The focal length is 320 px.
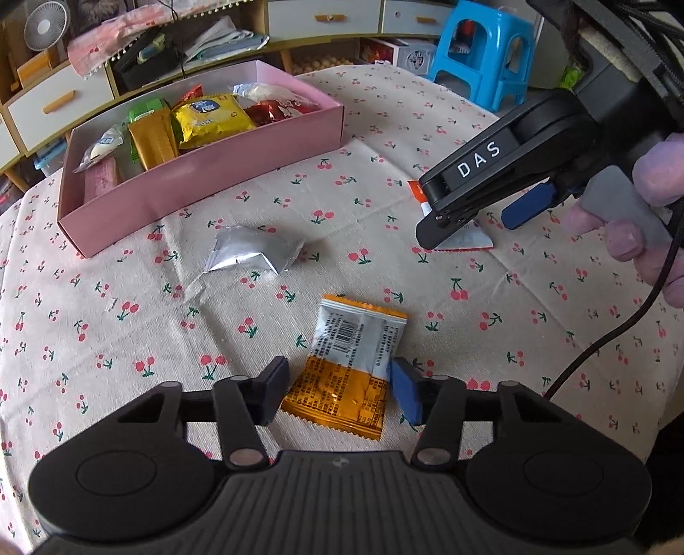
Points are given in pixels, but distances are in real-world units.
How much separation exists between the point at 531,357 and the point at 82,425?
0.280 metres

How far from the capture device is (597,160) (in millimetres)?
99

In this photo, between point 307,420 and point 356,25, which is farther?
point 356,25

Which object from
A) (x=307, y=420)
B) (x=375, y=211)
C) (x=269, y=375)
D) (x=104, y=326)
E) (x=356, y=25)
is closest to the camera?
(x=269, y=375)

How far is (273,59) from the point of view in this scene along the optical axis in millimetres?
1006

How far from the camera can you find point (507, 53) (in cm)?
83.8

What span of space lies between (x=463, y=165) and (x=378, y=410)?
0.117m

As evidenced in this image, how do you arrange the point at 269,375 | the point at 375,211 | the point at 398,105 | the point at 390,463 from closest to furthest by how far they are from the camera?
the point at 390,463
the point at 269,375
the point at 375,211
the point at 398,105

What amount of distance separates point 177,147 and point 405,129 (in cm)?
22.8

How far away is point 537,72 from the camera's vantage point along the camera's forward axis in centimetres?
124.3

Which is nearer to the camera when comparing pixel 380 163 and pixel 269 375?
pixel 269 375

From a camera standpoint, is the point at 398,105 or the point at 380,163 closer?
the point at 380,163

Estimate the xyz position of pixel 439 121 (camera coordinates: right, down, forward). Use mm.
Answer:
(117, -196, 319)

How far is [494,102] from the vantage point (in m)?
1.018

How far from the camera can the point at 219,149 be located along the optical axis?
0.209 m

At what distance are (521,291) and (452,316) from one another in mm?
62

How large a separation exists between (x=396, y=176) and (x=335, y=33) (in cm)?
109.2

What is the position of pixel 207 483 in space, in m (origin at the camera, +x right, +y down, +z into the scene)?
(-0.025, 0.037, 0.049)

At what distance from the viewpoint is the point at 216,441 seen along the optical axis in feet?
0.451

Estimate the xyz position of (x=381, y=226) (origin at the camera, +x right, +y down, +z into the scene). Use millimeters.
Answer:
(31, -45, 223)

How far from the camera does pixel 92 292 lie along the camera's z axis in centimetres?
17.9

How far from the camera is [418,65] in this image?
114.9cm

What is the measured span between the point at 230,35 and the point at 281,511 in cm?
119.4
